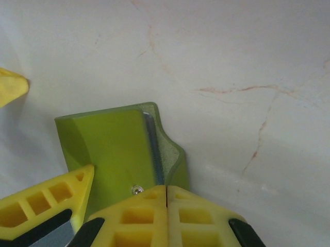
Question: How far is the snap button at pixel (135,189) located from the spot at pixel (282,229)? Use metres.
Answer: 0.084 metres

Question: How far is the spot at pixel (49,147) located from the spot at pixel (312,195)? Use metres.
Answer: 0.189 metres

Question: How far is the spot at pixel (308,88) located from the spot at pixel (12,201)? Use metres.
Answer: 0.142 metres

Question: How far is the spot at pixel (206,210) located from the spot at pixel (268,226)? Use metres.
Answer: 0.063 metres

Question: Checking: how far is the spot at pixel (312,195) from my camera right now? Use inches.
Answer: 3.8 inches

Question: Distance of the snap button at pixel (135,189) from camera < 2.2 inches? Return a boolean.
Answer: false

